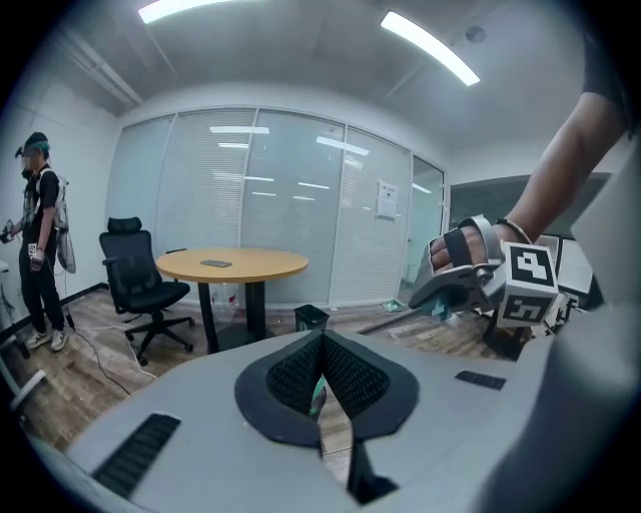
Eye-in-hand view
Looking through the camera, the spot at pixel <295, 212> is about 1589 millimeters away.
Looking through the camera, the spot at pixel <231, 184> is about 1362 millimeters away.
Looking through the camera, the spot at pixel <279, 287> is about 1683 millimeters away.
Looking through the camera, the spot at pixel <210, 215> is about 1358 millimeters away.
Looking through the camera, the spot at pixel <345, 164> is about 1627 millimeters away.
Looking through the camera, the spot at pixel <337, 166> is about 1609 millimeters away.
